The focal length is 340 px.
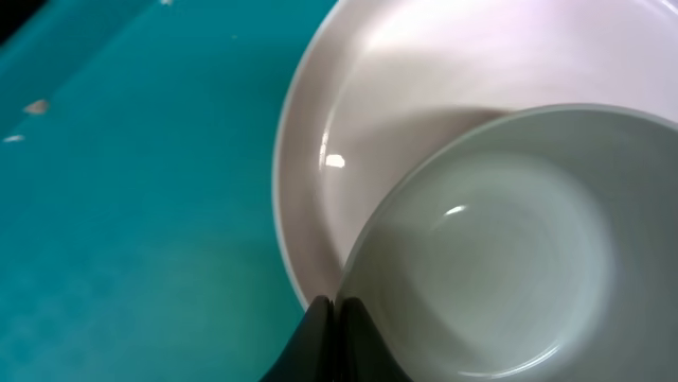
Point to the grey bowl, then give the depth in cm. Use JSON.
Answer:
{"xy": [498, 264], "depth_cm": 13.2}

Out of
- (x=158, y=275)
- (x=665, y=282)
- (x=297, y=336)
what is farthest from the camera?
(x=158, y=275)

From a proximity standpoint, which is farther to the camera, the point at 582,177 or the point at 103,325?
the point at 103,325

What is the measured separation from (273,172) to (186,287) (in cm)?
6.3

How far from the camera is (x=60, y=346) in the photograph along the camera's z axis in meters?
0.154

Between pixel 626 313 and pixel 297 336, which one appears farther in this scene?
pixel 626 313

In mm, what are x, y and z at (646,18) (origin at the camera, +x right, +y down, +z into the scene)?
(113, -62, 123)

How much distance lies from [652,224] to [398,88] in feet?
0.329

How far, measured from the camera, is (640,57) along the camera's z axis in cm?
12.6

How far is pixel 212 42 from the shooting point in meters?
0.135

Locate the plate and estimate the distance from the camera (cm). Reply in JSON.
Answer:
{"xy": [425, 64], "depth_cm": 13.1}

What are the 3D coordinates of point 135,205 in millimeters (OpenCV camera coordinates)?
(-85, 7, 145)

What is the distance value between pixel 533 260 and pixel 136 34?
18.0 centimetres

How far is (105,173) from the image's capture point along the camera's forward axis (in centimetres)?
14.4

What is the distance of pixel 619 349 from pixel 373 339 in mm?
116

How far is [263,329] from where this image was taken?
0.148 meters

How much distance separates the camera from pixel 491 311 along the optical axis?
0.135 m

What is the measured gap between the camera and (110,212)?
0.146 meters

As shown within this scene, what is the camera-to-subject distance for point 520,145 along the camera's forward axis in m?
0.117
